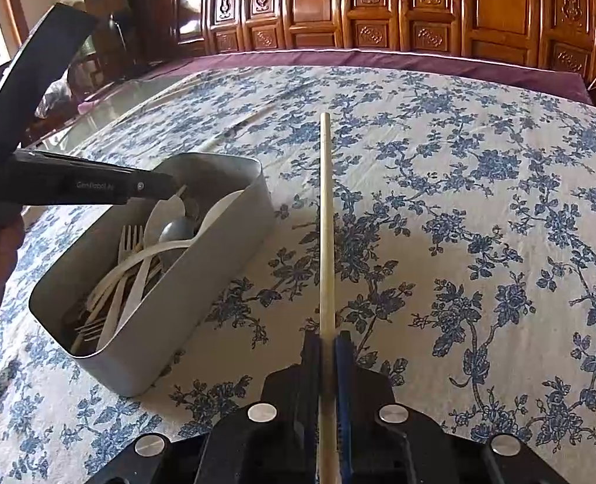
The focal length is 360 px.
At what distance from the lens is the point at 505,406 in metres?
0.16

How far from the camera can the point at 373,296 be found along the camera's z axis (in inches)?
9.37

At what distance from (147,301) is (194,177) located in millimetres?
174

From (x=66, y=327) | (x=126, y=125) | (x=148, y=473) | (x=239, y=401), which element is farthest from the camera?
(x=126, y=125)

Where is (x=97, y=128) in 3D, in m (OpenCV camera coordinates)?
(-0.448, -0.253, 0.682)

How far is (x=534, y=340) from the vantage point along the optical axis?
0.19 metres

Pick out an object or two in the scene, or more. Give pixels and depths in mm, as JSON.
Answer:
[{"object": "long pale chopstick", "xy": [326, 223], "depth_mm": 161}, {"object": "tin", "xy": [189, 310], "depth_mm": 234}, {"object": "tablecloth", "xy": [533, 240], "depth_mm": 245}]

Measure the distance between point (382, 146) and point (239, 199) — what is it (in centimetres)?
19.9

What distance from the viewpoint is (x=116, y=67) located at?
1.56 meters

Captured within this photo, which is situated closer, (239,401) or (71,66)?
(239,401)

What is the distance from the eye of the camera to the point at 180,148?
0.47m

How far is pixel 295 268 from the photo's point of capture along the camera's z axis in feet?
0.89

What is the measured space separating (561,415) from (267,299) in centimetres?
21.0

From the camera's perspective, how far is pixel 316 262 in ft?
0.89

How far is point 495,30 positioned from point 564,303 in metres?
1.10

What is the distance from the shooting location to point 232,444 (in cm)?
6.8

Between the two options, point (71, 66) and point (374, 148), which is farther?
point (71, 66)

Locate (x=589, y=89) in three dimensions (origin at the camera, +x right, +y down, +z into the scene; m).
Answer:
(0.814, -0.450, 0.703)
